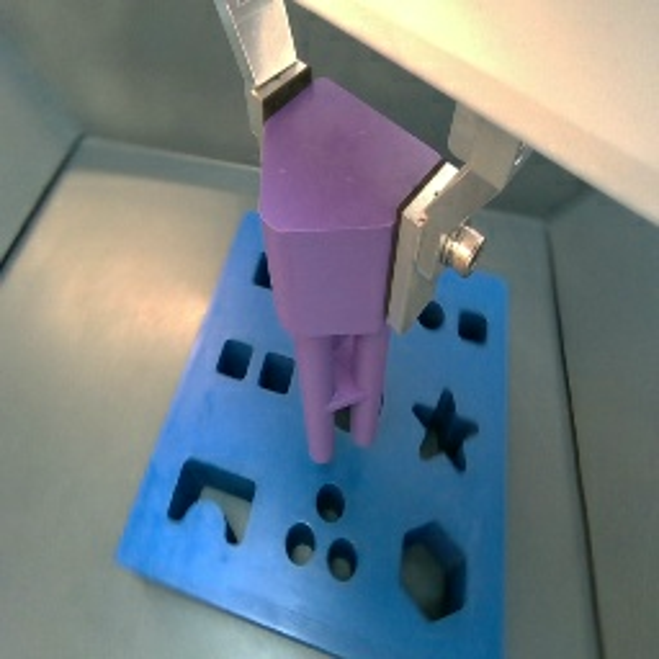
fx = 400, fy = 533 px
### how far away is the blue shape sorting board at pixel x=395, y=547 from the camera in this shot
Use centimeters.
24.3 cm.

